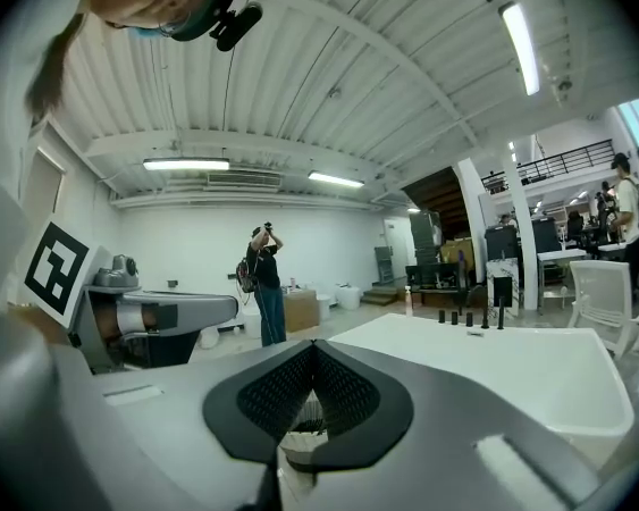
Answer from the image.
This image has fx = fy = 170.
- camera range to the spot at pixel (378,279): 483 cm
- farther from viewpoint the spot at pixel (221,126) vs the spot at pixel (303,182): the spot at pixel (303,182)
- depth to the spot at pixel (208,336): 217 cm
